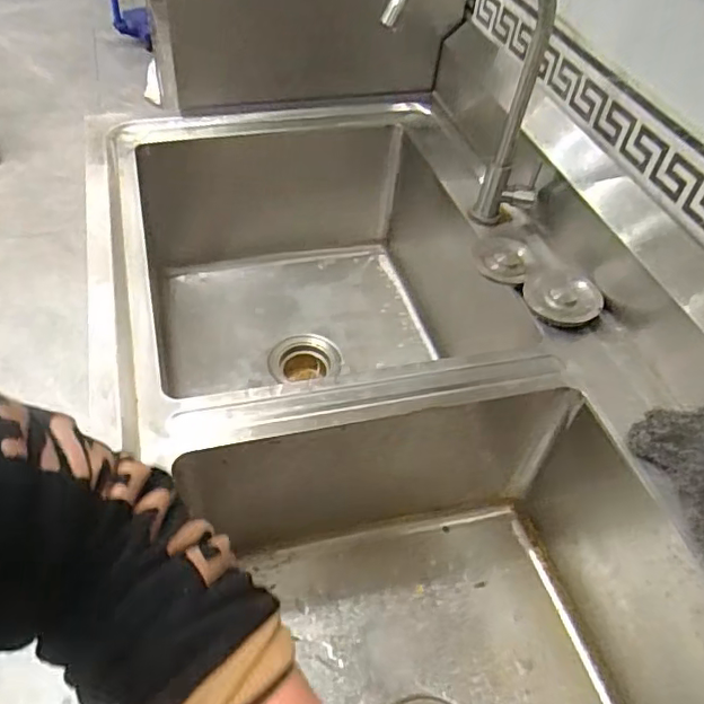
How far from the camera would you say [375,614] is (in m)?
0.729

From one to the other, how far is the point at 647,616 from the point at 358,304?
62.7cm

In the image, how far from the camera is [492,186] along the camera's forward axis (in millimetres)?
812

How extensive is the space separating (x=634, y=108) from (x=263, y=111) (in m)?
0.534

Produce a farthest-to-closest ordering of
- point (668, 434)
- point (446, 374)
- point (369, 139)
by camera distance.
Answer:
point (369, 139) > point (446, 374) > point (668, 434)

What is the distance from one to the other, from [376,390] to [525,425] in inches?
6.74

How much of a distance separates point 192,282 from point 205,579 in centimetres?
84.4

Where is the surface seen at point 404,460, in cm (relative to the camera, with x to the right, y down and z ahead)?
(5.5, 11.7, 68.9)

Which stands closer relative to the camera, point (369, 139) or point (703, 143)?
point (703, 143)

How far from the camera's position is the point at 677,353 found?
0.718 metres

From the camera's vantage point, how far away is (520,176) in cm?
82.9

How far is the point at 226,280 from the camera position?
1064mm

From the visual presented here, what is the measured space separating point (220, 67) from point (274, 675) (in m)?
1.006

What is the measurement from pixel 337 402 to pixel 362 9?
70.7 cm

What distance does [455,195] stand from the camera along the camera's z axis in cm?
90.6

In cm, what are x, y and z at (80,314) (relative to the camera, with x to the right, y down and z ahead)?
(-83.4, -11.5, 192.8)

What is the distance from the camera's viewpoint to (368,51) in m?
1.072

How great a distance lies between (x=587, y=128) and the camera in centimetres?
78.3

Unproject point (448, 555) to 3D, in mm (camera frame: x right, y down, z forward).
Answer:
(116, 248, 781)

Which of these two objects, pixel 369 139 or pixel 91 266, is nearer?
pixel 91 266

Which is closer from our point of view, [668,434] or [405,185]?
[668,434]

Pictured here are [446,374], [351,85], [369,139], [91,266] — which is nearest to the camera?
[446,374]

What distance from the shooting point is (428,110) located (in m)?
1.045
